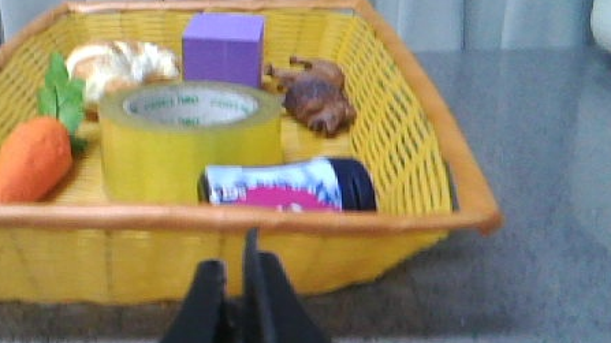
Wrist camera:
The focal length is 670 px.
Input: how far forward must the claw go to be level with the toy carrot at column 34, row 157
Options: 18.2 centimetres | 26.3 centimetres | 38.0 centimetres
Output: 26.3 centimetres
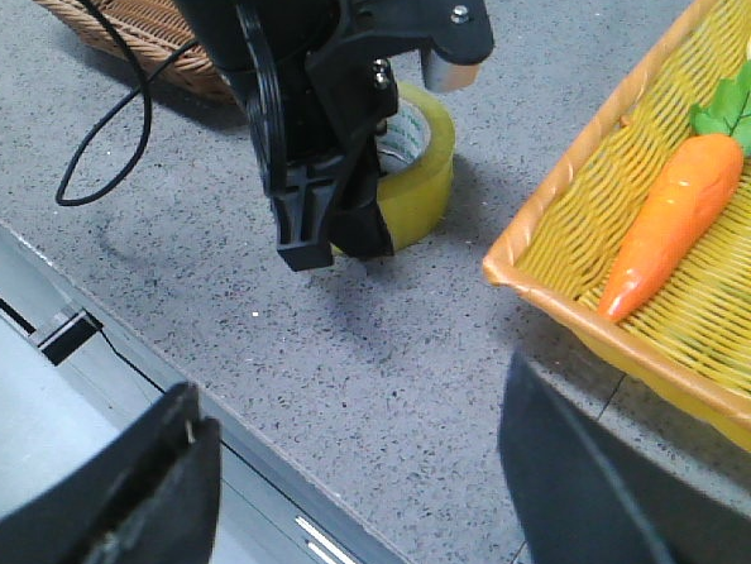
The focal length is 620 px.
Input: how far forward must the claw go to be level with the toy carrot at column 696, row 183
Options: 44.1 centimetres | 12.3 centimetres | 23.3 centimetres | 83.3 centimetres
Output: 23.3 centimetres
